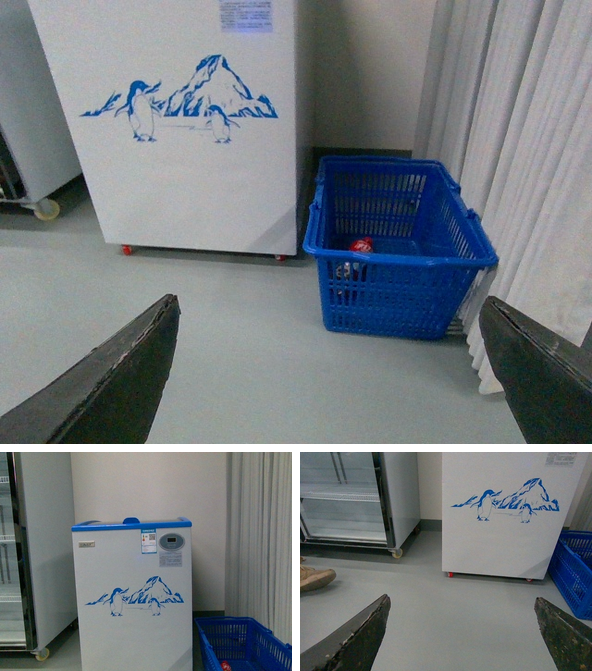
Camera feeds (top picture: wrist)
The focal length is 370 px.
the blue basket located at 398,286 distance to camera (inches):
28.2
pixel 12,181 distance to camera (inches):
42.2
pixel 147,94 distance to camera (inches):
30.4
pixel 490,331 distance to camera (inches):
3.8
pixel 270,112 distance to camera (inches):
30.3
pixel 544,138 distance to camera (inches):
19.7
